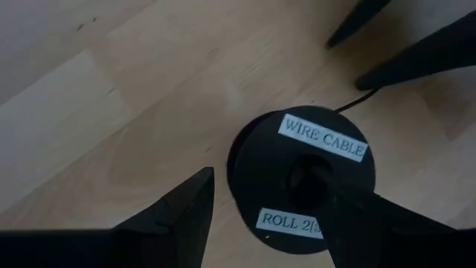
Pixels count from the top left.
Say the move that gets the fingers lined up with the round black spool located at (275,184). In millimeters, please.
Right by 6 mm, down by 0 mm
